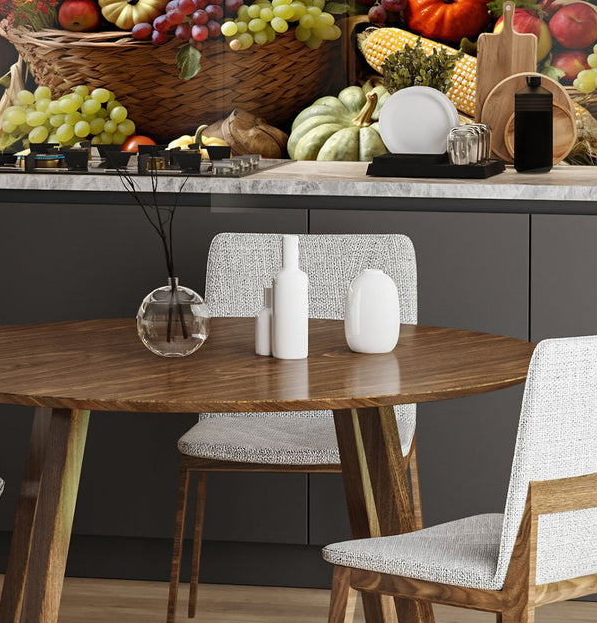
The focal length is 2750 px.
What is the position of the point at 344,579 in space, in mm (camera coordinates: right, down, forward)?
(73, 425, 4359)

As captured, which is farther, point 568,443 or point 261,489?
point 261,489

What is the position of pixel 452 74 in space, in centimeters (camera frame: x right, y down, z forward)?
(42, -64, 746)

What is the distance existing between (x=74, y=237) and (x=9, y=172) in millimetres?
255

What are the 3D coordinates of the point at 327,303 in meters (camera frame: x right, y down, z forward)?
(0.06, -0.02, 6.13)

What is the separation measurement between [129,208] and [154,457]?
0.62 m

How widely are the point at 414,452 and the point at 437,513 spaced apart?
2.10 feet

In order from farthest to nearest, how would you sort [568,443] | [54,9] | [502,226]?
[54,9], [502,226], [568,443]

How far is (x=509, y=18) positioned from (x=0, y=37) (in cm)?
147

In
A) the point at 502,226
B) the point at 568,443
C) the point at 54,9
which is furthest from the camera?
the point at 54,9

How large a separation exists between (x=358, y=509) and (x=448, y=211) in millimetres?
1625

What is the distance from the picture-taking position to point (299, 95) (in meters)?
7.61

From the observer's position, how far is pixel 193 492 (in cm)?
671

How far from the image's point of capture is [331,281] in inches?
241

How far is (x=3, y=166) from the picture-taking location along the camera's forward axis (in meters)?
7.04

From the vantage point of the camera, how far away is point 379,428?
4.90m

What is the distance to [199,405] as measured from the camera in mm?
4125

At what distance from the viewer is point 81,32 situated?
7736 mm

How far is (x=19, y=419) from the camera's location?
6844 mm

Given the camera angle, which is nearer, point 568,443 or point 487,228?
point 568,443

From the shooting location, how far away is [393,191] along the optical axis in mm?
6572

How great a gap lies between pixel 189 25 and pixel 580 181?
1.47m
